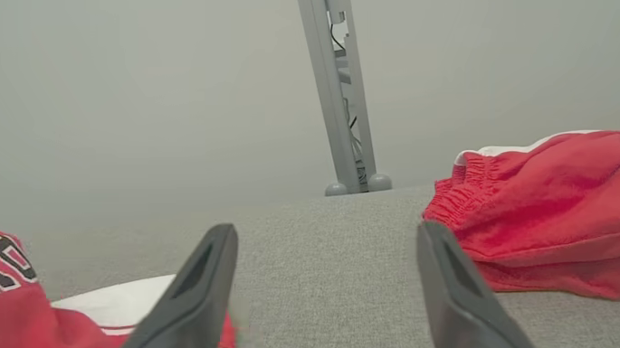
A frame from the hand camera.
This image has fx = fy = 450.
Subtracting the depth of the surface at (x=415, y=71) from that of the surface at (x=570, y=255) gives -39.9 centimetres.
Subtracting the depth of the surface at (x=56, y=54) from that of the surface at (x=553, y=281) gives -43.5 centimetres.
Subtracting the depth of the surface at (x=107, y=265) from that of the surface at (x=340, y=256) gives -6.6 centimetres.
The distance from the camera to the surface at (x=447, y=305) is 7.9 centimetres.
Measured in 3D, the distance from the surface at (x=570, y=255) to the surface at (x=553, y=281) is 2.2 centimetres.
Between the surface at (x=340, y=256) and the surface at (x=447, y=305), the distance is 25.4 centimetres.
